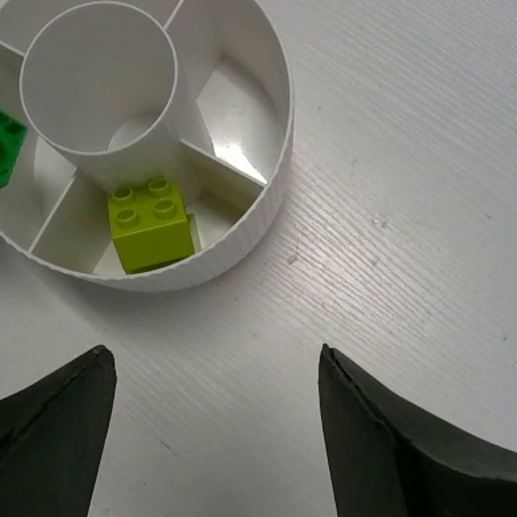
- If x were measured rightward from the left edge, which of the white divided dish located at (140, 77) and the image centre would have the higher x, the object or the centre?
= the centre
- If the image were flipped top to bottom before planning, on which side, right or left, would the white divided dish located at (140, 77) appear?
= left
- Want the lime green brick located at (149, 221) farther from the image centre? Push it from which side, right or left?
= right
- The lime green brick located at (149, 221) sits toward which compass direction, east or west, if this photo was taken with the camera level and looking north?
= west
